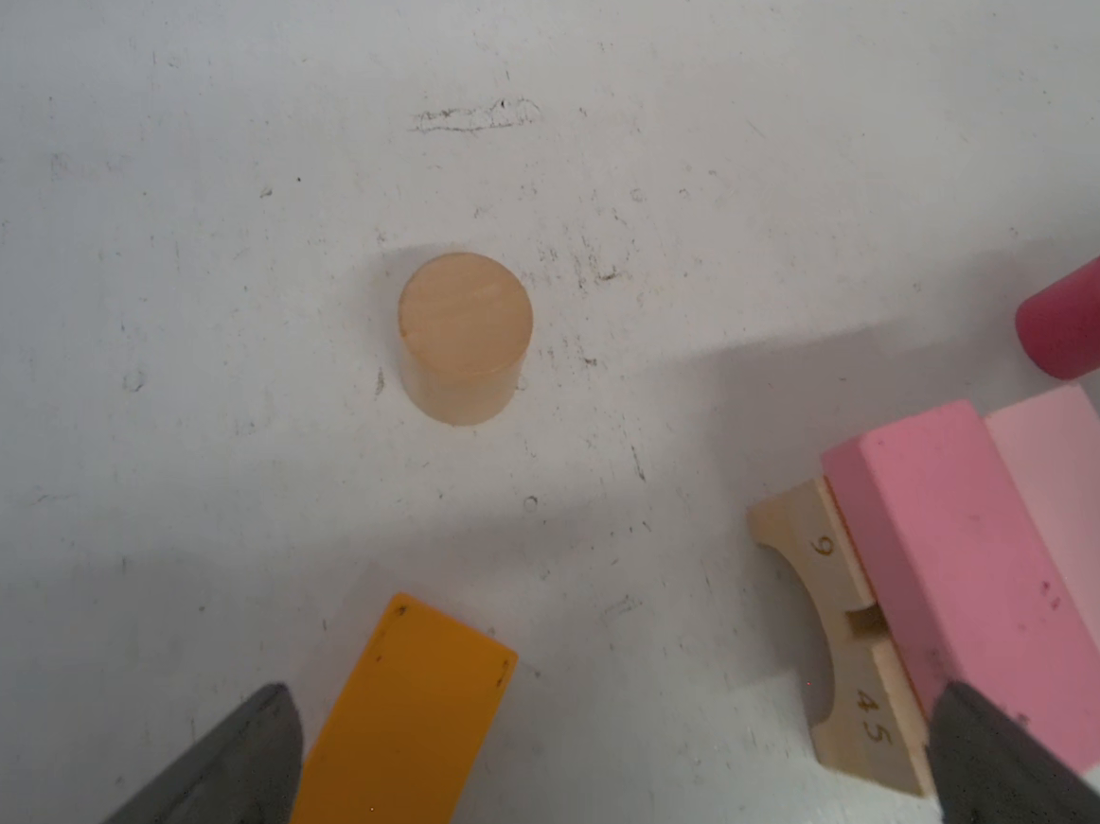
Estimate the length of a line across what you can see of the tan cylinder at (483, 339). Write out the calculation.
Actual span ≈ 2.7 cm
Endpoints: (401, 339), (529, 339)
Span in the image = 529 - 401 = 128 px
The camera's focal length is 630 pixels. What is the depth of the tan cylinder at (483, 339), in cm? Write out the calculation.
Distance from the camera = focal length × actual span / span in the image = 630 × 2.7 / 128 = 13.3 cm
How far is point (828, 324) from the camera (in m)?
0.200
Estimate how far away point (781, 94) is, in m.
0.235
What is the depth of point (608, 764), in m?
0.140
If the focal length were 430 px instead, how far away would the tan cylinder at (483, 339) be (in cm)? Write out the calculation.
Distance from the camera = focal length × actual span / span in the image = 430 × 2.7 / 128 = 9.1 cm
